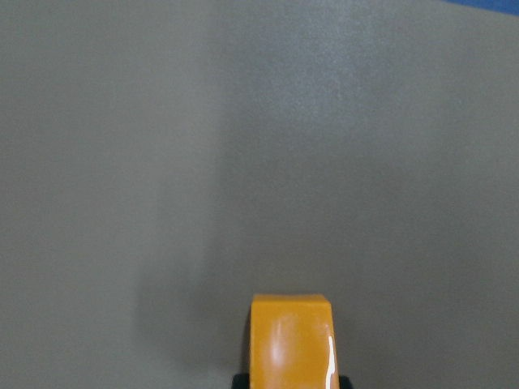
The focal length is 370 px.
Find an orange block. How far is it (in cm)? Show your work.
Location: (293, 340)
Edges: (250, 341), (334, 341)
Span in pixels = 334 - 250 = 84 px
True span ~ 3.3 cm
Distance from the camera = focal length * true span / span in pixels = 370 * 3.3 / 84 = 14.5 cm
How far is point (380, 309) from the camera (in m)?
0.18
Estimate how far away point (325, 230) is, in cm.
18.7
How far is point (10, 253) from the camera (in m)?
0.19
